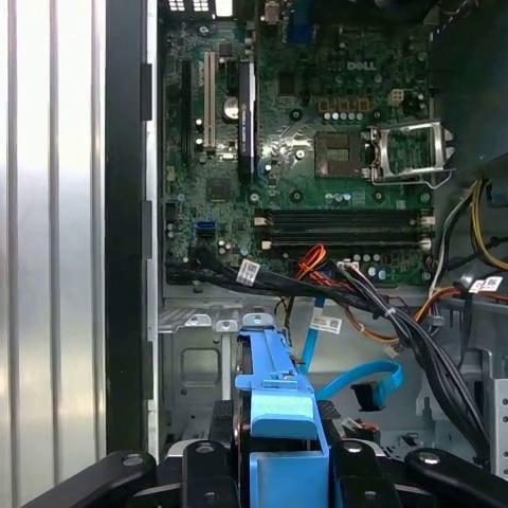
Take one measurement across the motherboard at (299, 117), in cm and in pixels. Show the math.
Real size ≈ 20.9 cm
Opposite edges: (296, 259), (301, 26)
Apparent size = √((301 - 296)² + (259 - 26)²) = 233 px
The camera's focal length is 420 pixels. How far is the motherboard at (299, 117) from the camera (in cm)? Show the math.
Depth = focal length · real size / apparent size = 420 · 20.9 / 233 = 37.7 cm
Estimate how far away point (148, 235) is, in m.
0.228
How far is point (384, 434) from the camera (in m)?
0.396
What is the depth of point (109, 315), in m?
0.222
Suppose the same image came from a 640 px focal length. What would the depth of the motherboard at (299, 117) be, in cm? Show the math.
Depth = focal length · real size / apparent size = 640 · 20.9 / 233 = 57.4 cm
